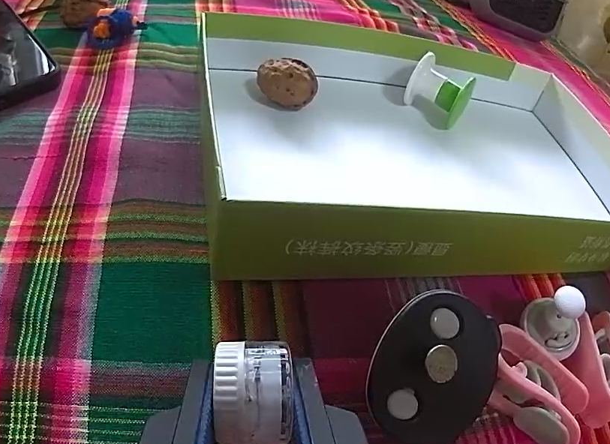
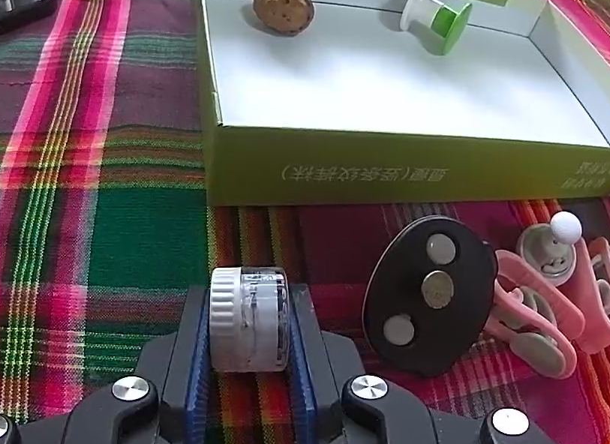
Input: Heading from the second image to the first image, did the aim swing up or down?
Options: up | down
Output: up
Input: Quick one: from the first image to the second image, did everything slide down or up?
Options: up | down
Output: up
